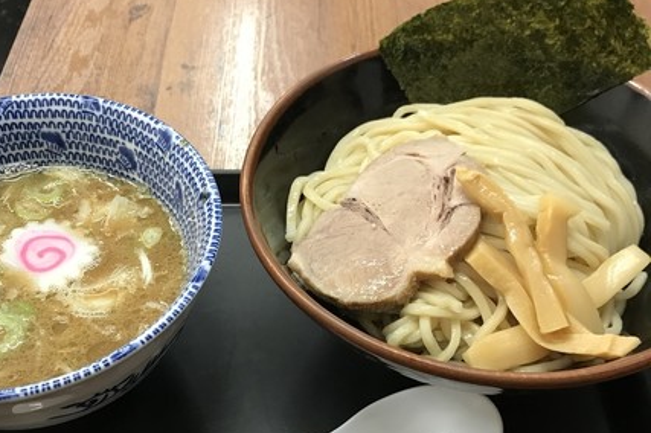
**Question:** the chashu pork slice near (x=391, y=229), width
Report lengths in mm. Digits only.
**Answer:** 47

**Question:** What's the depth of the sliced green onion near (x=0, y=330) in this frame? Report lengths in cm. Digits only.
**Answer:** 43.1

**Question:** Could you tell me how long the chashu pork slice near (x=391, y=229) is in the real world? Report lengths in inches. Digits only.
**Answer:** 2.9

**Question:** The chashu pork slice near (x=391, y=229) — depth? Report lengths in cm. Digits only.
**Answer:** 45.0

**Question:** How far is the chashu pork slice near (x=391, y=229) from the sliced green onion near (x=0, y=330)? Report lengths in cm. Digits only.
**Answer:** 14.4

